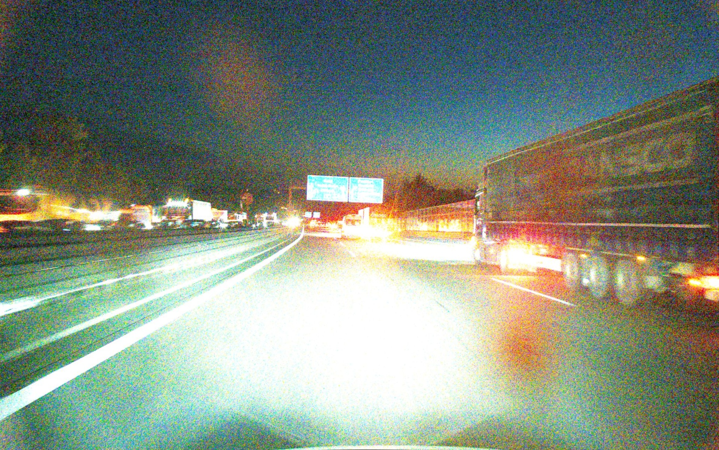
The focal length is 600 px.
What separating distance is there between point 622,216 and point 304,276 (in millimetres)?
9267

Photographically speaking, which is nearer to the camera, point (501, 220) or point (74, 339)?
point (74, 339)

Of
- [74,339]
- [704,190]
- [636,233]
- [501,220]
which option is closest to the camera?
[74,339]

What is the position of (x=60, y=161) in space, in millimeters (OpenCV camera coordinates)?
(-32269, -6011, 64088)

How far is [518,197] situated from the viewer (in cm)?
1924

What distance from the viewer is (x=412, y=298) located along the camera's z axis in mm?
13121

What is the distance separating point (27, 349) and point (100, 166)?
71687mm

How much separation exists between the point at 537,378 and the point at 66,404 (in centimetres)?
440

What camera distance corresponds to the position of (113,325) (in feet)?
29.6

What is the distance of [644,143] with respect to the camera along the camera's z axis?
11646mm

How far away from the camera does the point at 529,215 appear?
59.4 feet

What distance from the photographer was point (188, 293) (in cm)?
1337

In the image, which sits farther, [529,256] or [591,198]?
[529,256]

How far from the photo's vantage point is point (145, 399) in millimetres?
5296

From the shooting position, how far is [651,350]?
7681 mm

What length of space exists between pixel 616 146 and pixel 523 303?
3.78 meters

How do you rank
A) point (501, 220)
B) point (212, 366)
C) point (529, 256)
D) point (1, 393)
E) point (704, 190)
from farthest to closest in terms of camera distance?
point (501, 220)
point (529, 256)
point (704, 190)
point (212, 366)
point (1, 393)

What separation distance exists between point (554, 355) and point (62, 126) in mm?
70736

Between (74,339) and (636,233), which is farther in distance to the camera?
(636,233)

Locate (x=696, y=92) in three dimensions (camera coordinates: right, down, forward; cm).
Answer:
(552, -205, 1006)

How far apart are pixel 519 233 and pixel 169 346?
13707 mm

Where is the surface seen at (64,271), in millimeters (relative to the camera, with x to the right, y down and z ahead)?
(-4503, 710, 9066)

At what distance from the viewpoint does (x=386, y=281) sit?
55.5 ft
